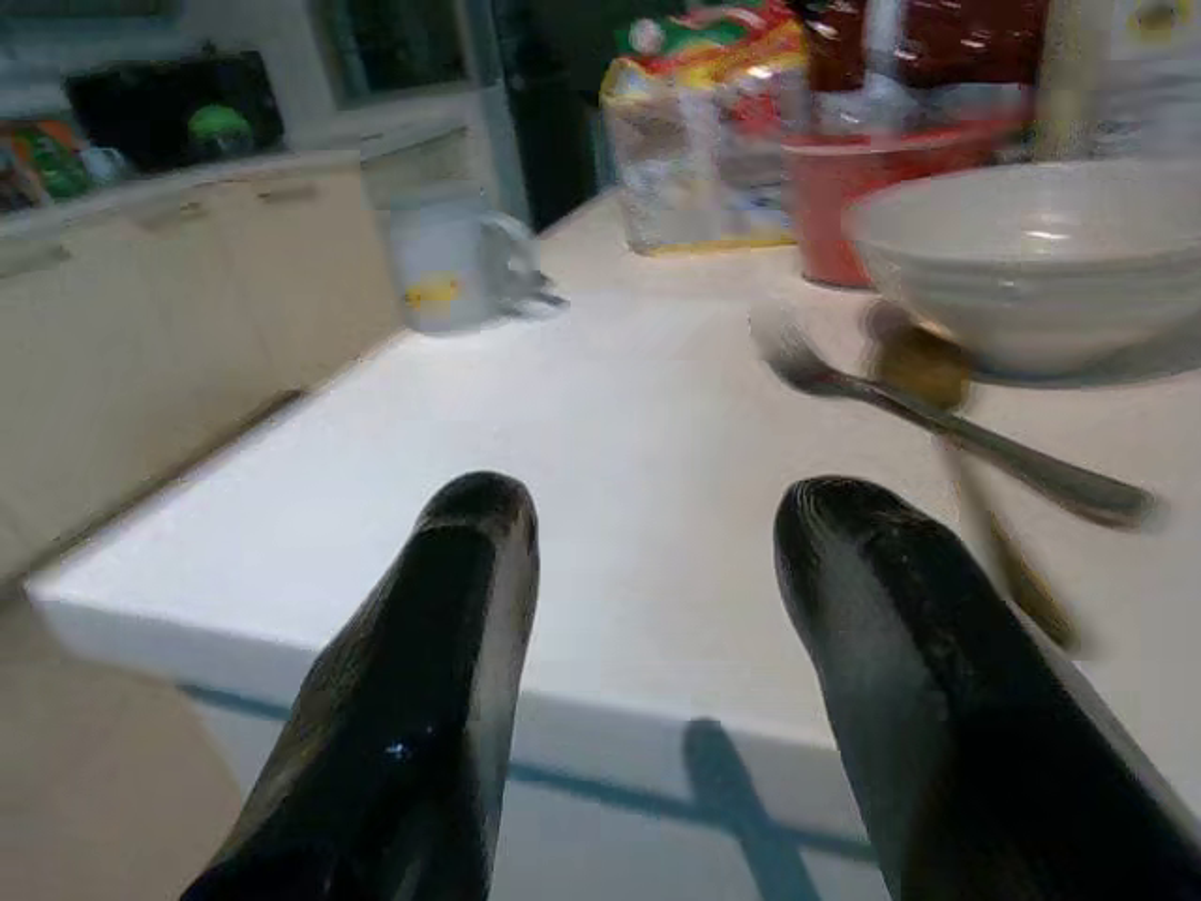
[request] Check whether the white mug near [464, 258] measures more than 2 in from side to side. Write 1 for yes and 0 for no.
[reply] 1
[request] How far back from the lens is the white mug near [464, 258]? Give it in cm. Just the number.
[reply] 46.5
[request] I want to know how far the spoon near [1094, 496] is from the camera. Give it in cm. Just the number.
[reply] 23.8
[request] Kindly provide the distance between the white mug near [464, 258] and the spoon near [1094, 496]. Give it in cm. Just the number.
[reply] 35.3
